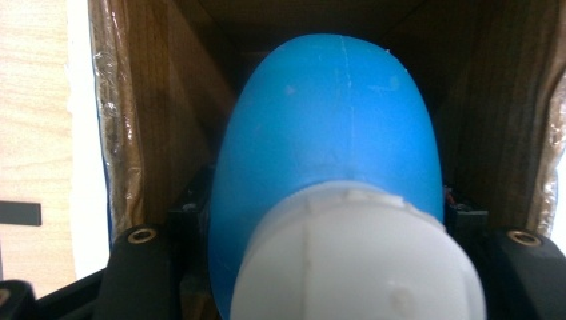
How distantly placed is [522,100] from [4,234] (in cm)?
37.6

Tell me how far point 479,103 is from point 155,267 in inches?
3.91

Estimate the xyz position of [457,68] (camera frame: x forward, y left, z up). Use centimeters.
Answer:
(9.8, -5.9, 3.1)

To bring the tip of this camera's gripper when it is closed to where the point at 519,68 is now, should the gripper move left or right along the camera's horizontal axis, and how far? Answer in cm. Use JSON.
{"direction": "right", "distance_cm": 5.0}

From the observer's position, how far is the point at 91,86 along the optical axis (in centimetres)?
23.0

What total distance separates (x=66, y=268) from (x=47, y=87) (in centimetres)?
16.4

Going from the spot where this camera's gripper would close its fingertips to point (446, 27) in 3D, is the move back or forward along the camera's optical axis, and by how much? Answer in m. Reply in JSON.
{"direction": "back", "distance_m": 0.023}

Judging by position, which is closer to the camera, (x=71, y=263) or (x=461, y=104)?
(x=461, y=104)

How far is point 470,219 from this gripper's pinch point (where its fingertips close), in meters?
0.056

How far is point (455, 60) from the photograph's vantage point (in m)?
0.099

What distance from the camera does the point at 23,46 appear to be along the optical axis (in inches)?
9.36

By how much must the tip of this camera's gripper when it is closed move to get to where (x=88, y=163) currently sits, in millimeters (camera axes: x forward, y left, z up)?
(125, 171, 5)

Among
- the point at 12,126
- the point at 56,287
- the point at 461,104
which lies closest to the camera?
the point at 461,104

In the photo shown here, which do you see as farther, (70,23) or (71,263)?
(71,263)

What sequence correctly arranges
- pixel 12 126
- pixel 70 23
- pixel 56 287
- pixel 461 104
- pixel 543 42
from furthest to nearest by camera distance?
pixel 56 287 > pixel 12 126 > pixel 70 23 > pixel 461 104 > pixel 543 42

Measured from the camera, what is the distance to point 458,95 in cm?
9.5

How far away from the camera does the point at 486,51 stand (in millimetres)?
84

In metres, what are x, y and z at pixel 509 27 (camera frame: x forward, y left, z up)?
(0.075, -0.059, 0.035)

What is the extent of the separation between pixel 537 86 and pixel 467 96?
0.026 m

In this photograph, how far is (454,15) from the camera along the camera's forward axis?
0.101 metres

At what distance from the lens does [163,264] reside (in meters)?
0.063

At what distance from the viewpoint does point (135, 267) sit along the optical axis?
62 mm

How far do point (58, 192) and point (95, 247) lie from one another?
0.197 feet

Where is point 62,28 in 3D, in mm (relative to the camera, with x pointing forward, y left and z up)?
(234, 180, 108)

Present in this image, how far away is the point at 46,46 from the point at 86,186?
0.120 metres

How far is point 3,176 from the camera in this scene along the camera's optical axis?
0.837ft

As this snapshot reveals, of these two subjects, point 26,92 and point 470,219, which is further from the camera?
point 26,92
